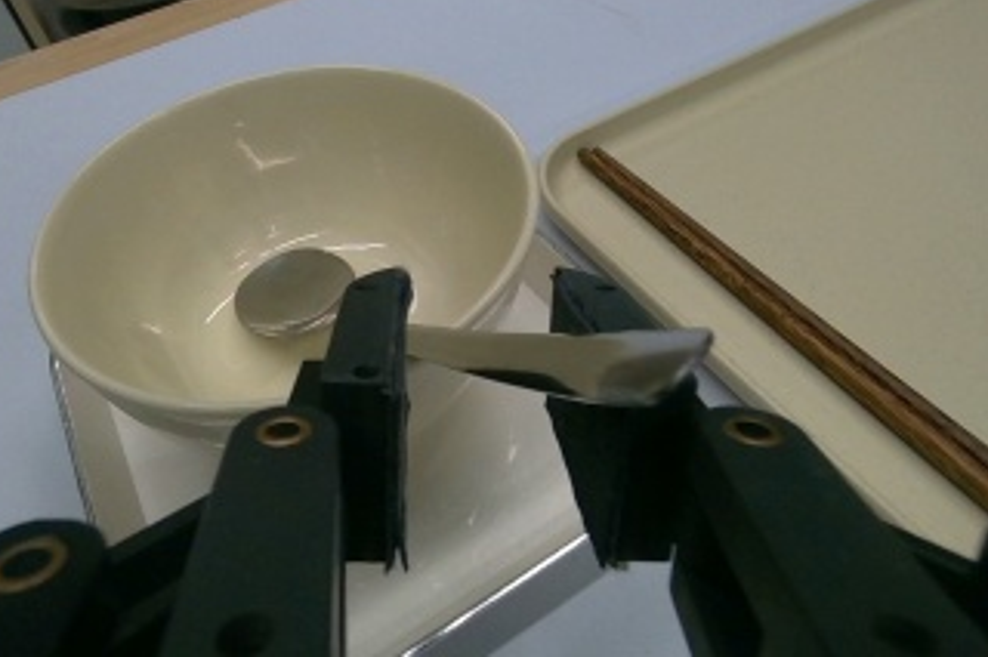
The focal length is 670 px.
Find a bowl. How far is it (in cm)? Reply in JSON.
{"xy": [353, 161], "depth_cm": 21.0}
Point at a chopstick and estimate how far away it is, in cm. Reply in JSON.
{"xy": [971, 464], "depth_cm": 16.3}
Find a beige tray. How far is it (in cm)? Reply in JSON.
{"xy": [859, 155], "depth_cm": 24.9}
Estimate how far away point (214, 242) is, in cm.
20.7
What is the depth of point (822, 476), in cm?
6.3
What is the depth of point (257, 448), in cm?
6.6
